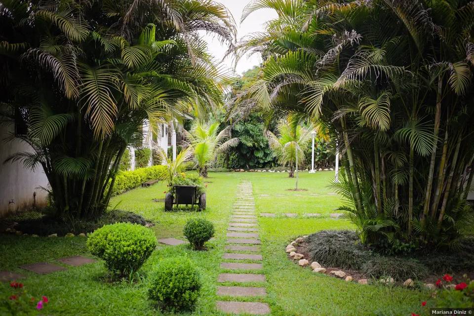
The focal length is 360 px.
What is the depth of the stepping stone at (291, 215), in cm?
957.8
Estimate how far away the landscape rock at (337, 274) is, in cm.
485.2
